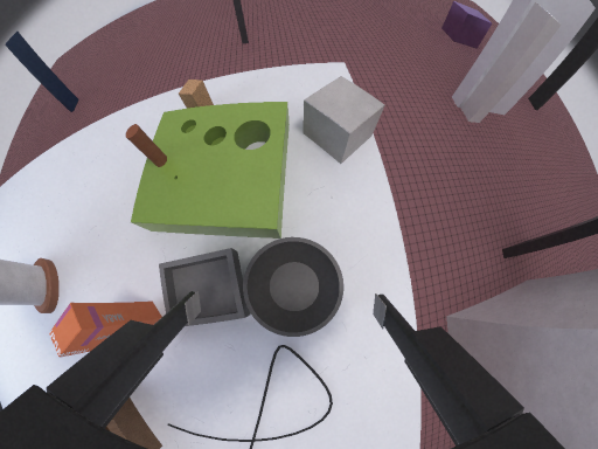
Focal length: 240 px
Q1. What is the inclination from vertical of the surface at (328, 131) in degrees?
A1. 0 degrees

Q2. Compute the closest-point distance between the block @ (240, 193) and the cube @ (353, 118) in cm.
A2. 1.8 centimetres

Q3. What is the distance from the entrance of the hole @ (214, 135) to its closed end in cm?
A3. 2.1 centimetres

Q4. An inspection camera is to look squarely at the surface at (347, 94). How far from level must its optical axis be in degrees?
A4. 90 degrees

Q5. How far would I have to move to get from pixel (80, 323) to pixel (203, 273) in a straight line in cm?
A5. 13.2 centimetres

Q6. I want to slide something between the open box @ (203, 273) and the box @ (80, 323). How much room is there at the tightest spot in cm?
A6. 2.0 centimetres

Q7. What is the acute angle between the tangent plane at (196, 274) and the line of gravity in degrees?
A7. 90 degrees

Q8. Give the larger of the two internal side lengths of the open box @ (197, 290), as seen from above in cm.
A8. 7.0 centimetres

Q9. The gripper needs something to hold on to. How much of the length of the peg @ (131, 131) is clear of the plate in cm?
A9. 5.8 centimetres

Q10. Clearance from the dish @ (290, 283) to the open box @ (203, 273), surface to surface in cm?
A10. 1.0 centimetres

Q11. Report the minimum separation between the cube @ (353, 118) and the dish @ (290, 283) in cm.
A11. 9.9 centimetres

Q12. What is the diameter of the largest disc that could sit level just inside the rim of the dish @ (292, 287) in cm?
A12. 7.6 centimetres

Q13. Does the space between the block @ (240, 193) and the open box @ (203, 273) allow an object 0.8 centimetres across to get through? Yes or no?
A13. Yes

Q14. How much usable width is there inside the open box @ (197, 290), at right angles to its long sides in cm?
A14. 5.3 centimetres

